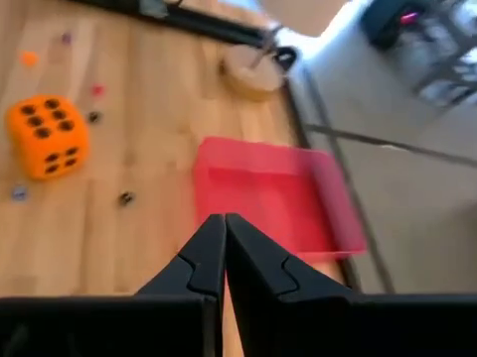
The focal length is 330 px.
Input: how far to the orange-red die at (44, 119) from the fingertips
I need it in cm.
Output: ~36.1 centimeters
